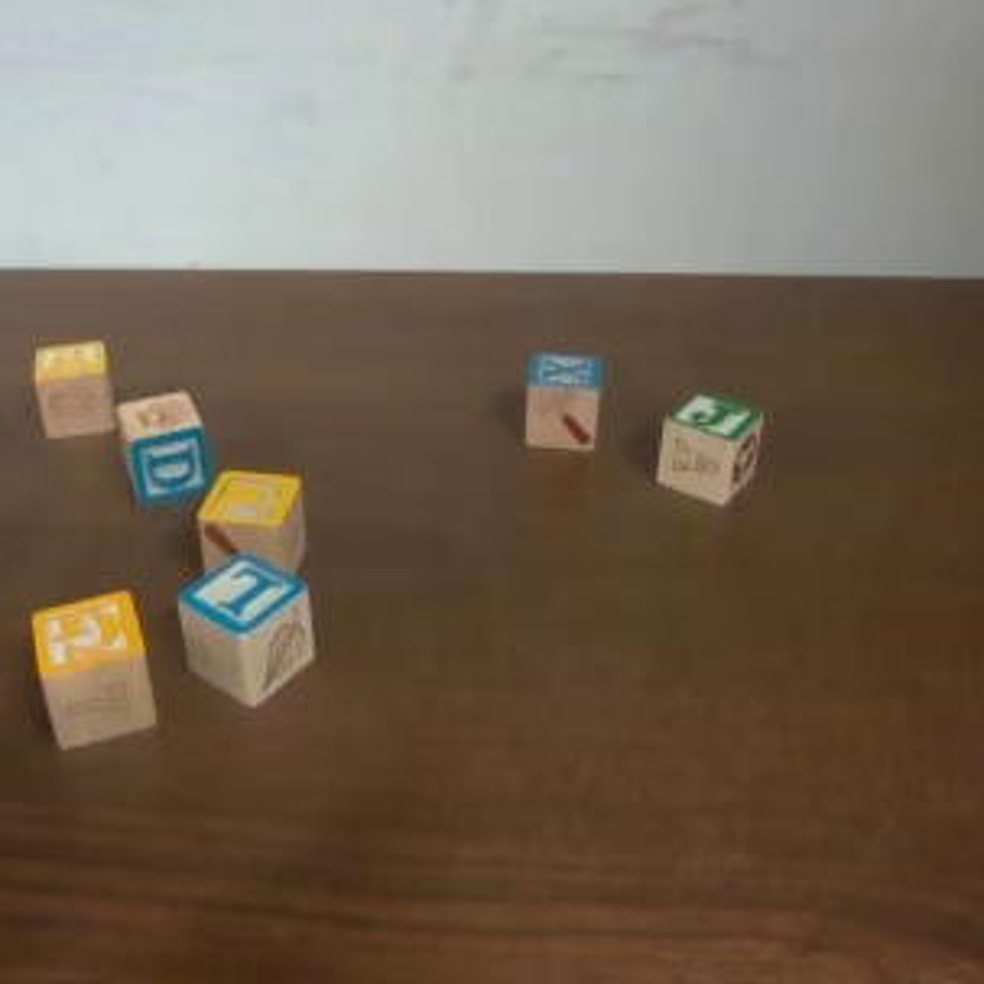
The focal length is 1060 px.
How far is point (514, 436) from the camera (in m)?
0.475
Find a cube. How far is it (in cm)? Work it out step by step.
Pixel: (92, 644)
Edge pixels: (77, 602), (110, 734)
Size in pixels = sqrt((110 - 77)^2 + (734 - 602)^2) = 136 px
Physical size: about 4.1 cm
Depth = focal length * physical size / size in pixels = 1060 * 4.1 / 136 = 32.0 cm
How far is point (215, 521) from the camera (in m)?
0.369
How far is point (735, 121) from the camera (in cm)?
58.7
